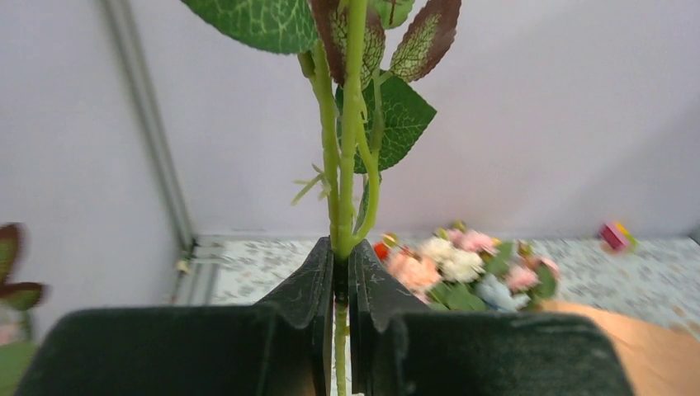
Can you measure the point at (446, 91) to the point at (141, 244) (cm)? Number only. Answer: 53
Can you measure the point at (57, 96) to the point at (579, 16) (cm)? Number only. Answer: 65
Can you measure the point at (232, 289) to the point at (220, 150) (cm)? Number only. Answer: 24
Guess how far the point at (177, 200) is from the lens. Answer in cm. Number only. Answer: 64
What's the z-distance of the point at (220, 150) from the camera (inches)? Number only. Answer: 23
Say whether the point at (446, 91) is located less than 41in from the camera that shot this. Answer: yes
